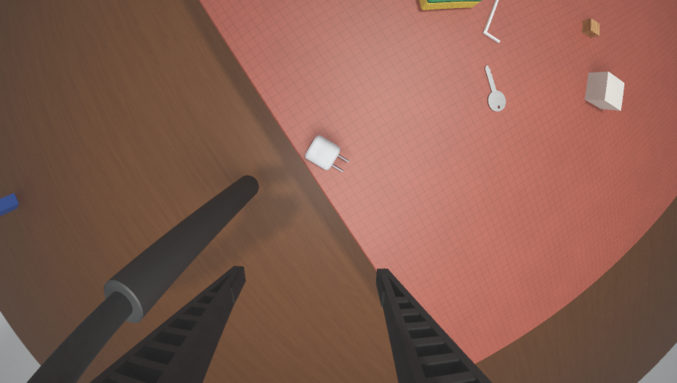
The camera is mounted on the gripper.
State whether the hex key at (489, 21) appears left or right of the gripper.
right
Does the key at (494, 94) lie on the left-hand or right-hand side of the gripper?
right
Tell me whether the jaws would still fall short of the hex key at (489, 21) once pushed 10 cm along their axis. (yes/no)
yes
